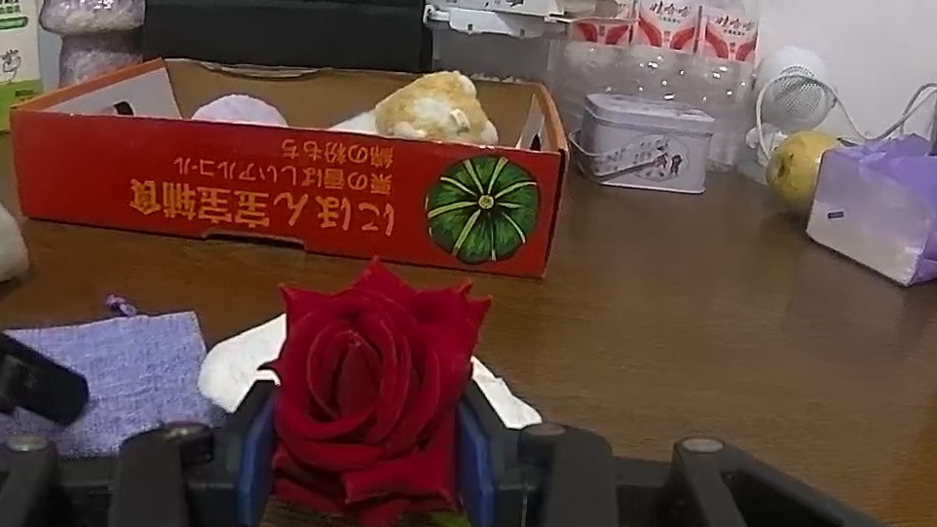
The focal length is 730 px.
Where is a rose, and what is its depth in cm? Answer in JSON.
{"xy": [377, 382], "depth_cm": 12.9}
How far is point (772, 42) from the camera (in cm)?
61.6
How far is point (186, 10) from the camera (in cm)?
61.6
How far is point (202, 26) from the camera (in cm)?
61.7
